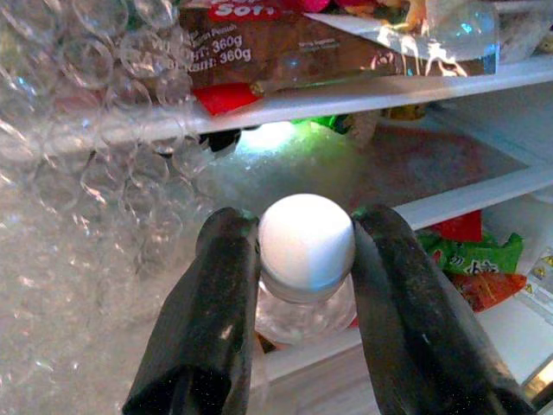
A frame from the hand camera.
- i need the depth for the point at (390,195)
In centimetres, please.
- 42.3 centimetres.
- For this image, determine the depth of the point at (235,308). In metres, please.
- 0.062 metres.
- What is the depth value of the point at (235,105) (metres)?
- 0.186 metres.
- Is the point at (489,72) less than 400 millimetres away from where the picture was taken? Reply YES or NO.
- YES.
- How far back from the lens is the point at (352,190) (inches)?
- 17.0 inches.
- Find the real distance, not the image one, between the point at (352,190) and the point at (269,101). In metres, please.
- 0.250 metres.
